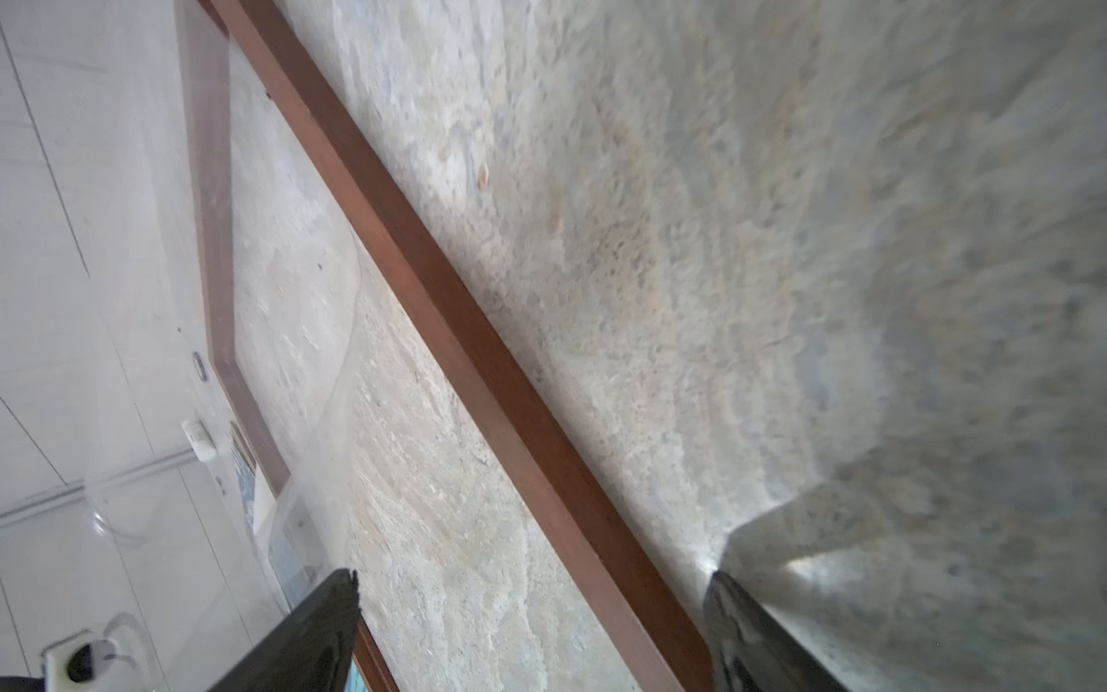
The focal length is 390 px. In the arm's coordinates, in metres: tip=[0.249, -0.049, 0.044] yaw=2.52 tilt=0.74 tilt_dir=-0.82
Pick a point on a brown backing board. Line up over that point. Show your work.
Brown backing board: pixel (643, 618)
Spot straight below the gripper: (583, 541)
Error right in the picture ≈ 0.019 m
Error up in the picture ≈ -0.015 m
Picture right, in the arm's axes = (cos(yaw), sin(yaw)) = (cos(2.52), sin(2.52)) = (-0.813, 0.582)
Picture up, in the arm's axes = (-sin(yaw), cos(yaw)) = (-0.582, -0.813)
Move = error right · picture right + error up · picture up = 0.019 · (-0.813, 0.582) + (-0.015) · (-0.582, -0.813) = (-0.007, 0.023) m
New position = tip + move = (0.249, -0.049) + (-0.007, 0.023) = (0.242, -0.026) m
Length of the move = √((-0.007)² + 0.023²) = 0.024 m
Lined up before moving (within 0.02 m)? 0.024 ≥ 0.02, so no
